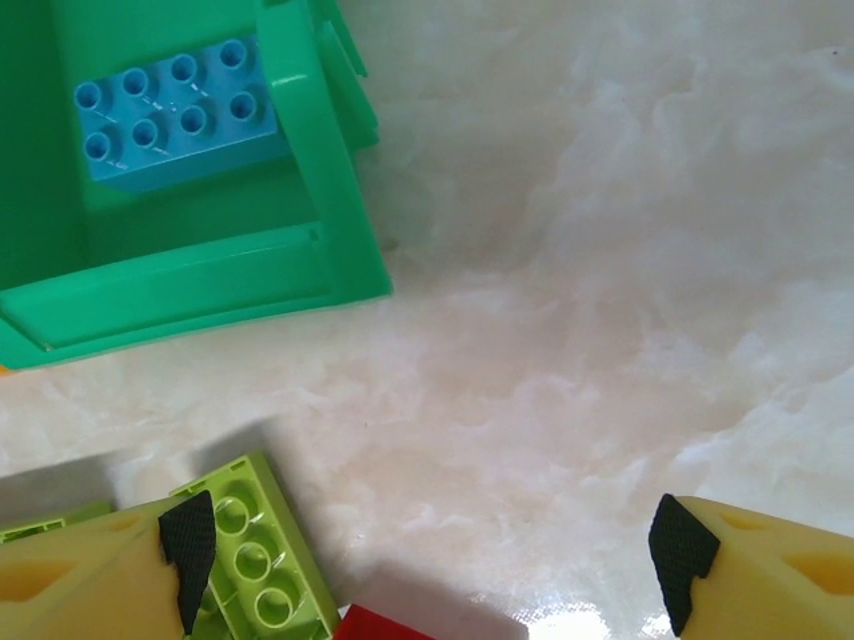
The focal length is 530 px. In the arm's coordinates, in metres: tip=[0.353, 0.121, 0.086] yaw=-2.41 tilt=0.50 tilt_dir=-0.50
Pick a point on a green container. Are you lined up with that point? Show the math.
Green container: pixel (320, 199)
Where the gripper would land: (472, 440)
Offset right in the image ~ -0.028 m
Offset up in the image ~ 0.064 m
Image right, in the arm's axes = (cos(yaw), sin(yaw)) = (cos(-2.41), sin(-2.41)) = (-0.744, -0.668)
Image up, in the arm's axes = (-sin(yaw), cos(yaw)) = (0.668, -0.744)
Move = offset right * image right + offset up * image up = -0.028 * (-0.744, -0.668) + 0.064 * (0.668, -0.744) = (0.064, -0.029) m
Goal = tip + move = (0.353, 0.121) + (0.064, -0.029) = (0.417, 0.092) m
Distance to move = sqrt(0.064**2 + (-0.029)**2) = 0.070 m
Lined up (within 0.02 m)? 0.070 >= 0.02, so no
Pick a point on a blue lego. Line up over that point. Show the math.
Blue lego: pixel (172, 115)
Where the gripper would land: (472, 440)
Offset right in the image ~ -0.088 m
Offset up in the image ~ 0.102 m
Image right, in the arm's axes = (cos(yaw), sin(yaw)) = (cos(-2.41), sin(-2.41)) = (-0.744, -0.668)
Image up, in the arm's axes = (-sin(yaw), cos(yaw)) = (0.668, -0.744)
Move = offset right * image right + offset up * image up = -0.088 * (-0.744, -0.668) + 0.102 * (0.668, -0.744) = (0.134, -0.017) m
Goal = tip + move = (0.353, 0.121) + (0.134, -0.017) = (0.487, 0.104) m
Distance to move = sqrt(0.134**2 + (-0.017)**2) = 0.135 m
Already lined up (within 0.02 m)? 0.135 >= 0.02, so no
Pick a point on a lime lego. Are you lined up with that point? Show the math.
Lime lego: pixel (260, 567)
Where the gripper would land: (472, 440)
Offset right in the image ~ -0.068 m
Offset up in the image ~ -0.041 m
Image right, in the arm's axes = (cos(yaw), sin(yaw)) = (cos(-2.41), sin(-2.41)) = (-0.744, -0.668)
Image up, in the arm's axes = (-sin(yaw), cos(yaw)) = (0.668, -0.744)
Move = offset right * image right + offset up * image up = -0.068 * (-0.744, -0.668) + (-0.041) * (0.668, -0.744) = (0.023, 0.076) m
Goal = tip + move = (0.353, 0.121) + (0.023, 0.076) = (0.376, 0.197) m
Distance to move = sqrt(0.023**2 + 0.076**2) = 0.079 m
Lined up (within 0.02 m)? 0.079 >= 0.02, so no
